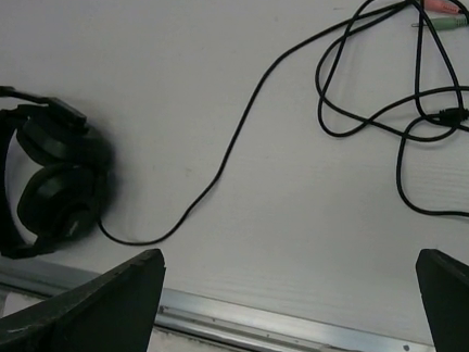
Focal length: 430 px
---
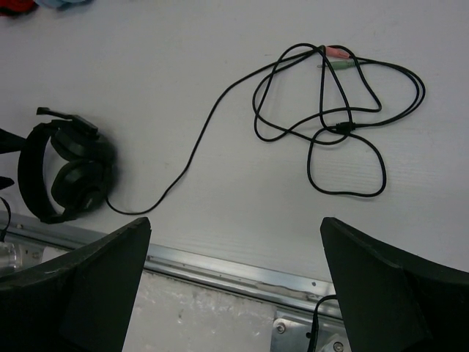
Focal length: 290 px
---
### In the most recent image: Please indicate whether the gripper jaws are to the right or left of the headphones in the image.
Right

